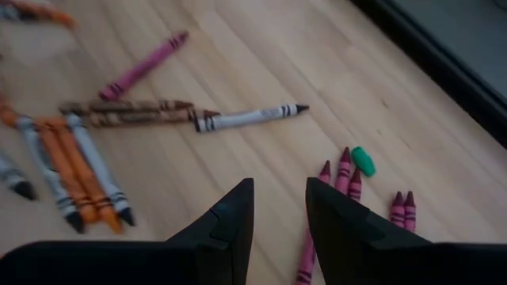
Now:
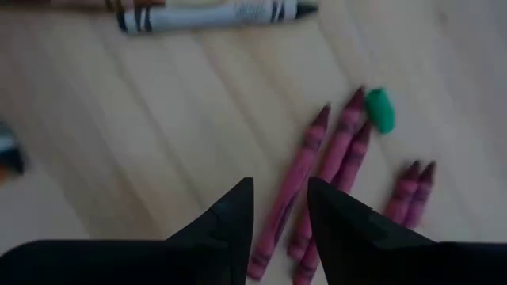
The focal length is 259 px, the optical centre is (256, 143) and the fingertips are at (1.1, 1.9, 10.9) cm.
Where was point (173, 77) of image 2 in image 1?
[227, 155]
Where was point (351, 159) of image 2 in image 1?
[352, 194]
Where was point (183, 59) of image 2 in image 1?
[233, 143]
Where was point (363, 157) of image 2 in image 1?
[360, 192]
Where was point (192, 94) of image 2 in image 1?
[239, 164]
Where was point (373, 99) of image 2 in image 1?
[356, 153]
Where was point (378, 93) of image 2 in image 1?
[358, 148]
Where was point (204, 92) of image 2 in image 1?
[247, 161]
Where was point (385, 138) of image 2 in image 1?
[371, 180]
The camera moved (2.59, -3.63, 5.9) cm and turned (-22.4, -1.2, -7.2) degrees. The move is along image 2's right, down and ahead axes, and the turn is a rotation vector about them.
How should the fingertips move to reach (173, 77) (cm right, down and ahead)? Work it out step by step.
In image 1: (227, 155)
Lens distortion: small
Without the rotation = (227, 155) rotated by (22.4, 1.2, 7.2) degrees = (236, 47)
Shift in x = 236 - 173 = 63 px
Pixels from centre = 236 - 256 = -20 px
Depth = (focal length * move right - pixels from centre * move ahead) / shift = (259 * 2.59 - (-20) * 5.9) / 63 = (670.81 - (-118)) / 63 = 788.81 / 63 = 12.5 cm
Right of the camera = (x - centre x) * depth / focal length = (173 - 256) * 12.5 / 259 = -4.0 cm
Down from the camera = (y - centre y) * depth / focal length = (77 - 143) * 12.5 / 259 = -3.2 cm
From the fingertips = (right, down, depth) - fingertips = (-4.0, -3.2, 12.5) - (1.1, 1.9, 10.9) = (-5.1, -5.1, 1.6) cm
Between the fingers? no
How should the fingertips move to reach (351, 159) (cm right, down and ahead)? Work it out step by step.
In image 1: (352, 194)
Lens distortion: small
Without the rotation = (352, 194) rotated by (22.4, 1.2, 7.2) degrees = (357, 104)
Shift in y = 104 - 159 = -55 px
Pixels from centre = 104 - 143 = -39 px
Depth = (focal length * move down - pixels from centre * move ahead) / shift = (259 * (-3.63) - (-39) * 5.9) / (-55) = (-940.17 - (-230.1)) / (-55) = -710.07 / (-55) = 12.9 cm
Right of the camera = (x - centre x) * depth / focal length = (351 - 256) * 12.9 / 259 = 4.7 cm
Down from the camera = (y - centre y) * depth / focal length = (159 - 143) * 12.9 / 259 = 0.8 cm
From the fingertips = (right, down, depth) - fingertips = (4.7, 0.8, 12.9) - (1.1, 1.9, 10.9) = (3.6, -1.1, 2.0) cm
Between the fingers? no
